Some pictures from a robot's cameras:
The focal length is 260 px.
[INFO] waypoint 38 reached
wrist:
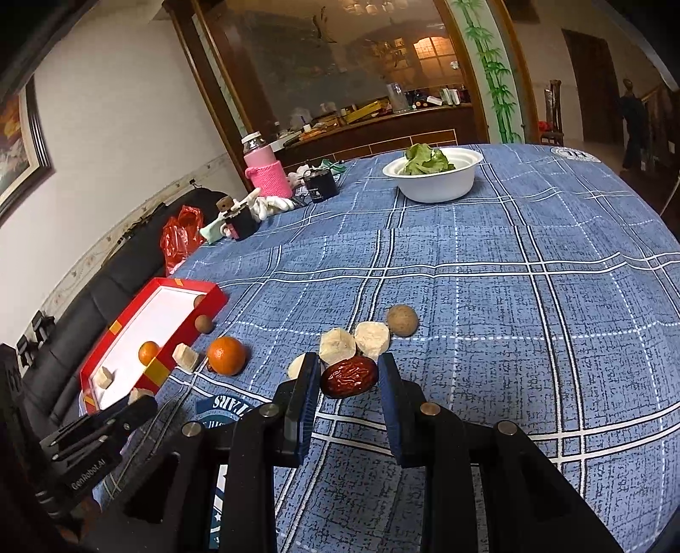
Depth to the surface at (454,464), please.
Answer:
5.0 centimetres.
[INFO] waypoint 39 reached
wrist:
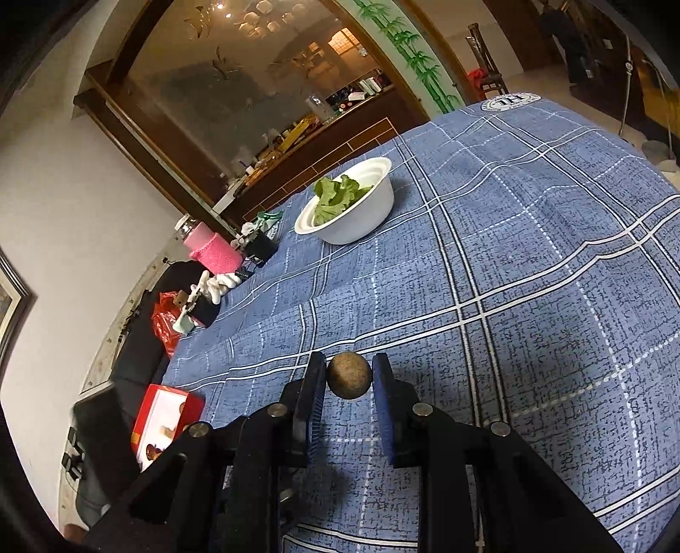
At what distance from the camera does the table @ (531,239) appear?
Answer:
16.2 centimetres.
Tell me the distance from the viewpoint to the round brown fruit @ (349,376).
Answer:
11.2 centimetres.
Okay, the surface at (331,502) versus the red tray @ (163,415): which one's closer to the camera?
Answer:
The surface at (331,502).
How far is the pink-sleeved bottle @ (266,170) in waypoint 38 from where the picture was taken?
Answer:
51.5 centimetres.
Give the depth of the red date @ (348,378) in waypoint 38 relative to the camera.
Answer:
10.9 centimetres.
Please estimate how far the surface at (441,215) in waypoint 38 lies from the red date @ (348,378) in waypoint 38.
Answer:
26.1 centimetres.
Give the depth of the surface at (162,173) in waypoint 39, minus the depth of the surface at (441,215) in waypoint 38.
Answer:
100.2 centimetres.
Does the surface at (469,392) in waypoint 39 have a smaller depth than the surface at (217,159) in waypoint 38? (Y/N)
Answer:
Y.
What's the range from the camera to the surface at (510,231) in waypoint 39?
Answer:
17.9 centimetres.
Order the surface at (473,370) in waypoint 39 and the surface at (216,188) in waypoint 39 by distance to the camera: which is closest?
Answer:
The surface at (473,370) in waypoint 39.
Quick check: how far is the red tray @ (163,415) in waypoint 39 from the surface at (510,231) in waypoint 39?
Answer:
57.5 centimetres.
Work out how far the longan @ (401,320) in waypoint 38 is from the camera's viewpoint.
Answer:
17.8 centimetres.
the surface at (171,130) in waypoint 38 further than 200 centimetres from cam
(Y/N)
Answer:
N.
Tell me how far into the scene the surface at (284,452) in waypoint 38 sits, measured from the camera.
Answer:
6.1 centimetres.
